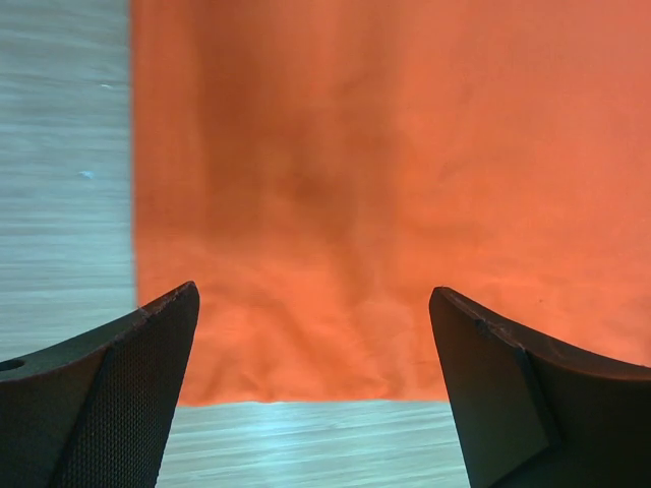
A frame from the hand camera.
[request] how much to nudge the hand left or right for the orange cloth @ (344,157)
[reply] 1.2 cm right.
[request] What advance is still needed to bring the fingertips level with the orange cloth @ (344,157)?
[reply] Something like 7.1 cm.
